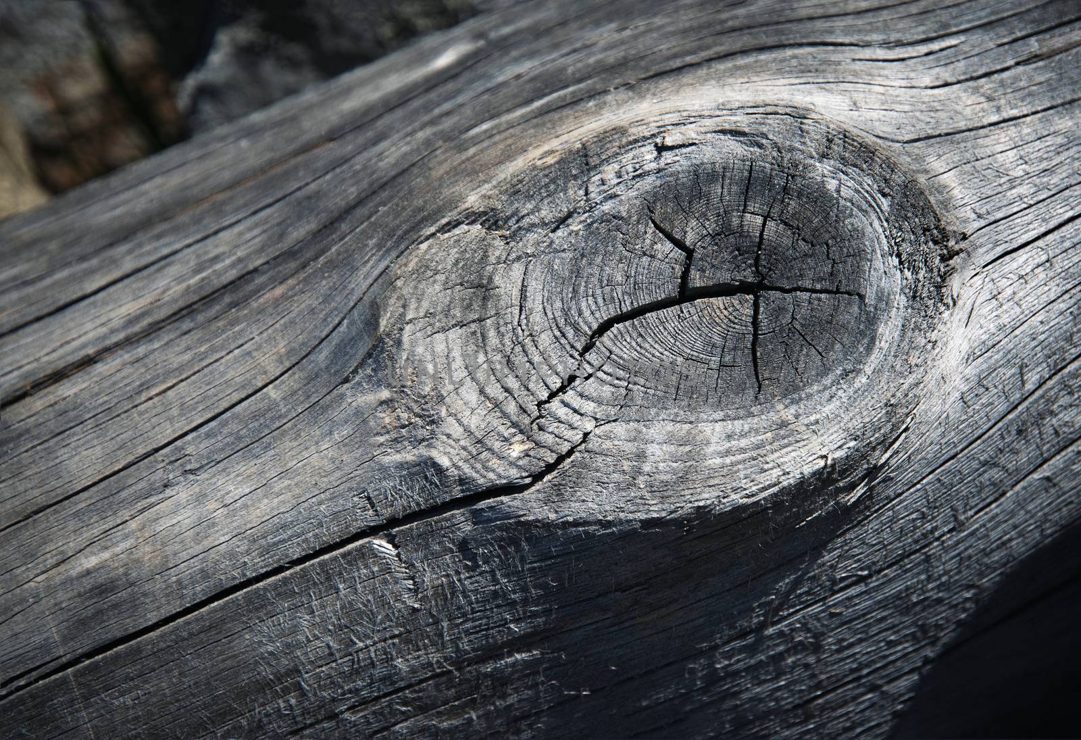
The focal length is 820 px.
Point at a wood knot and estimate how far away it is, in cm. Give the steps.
Pixel: (681, 303)
Endpoints: (400, 338), (945, 268)
Apparent span = sqrt((945 - 400)^2 + (338 - 268)^2) = 549 px
Physical span ≈ 10.5 cm
Distance = focal length * physical span / apparent span = 820 * 10.5 / 549 = 15.7 cm
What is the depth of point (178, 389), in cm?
17.1
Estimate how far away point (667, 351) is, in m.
0.156
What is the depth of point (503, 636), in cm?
16.1
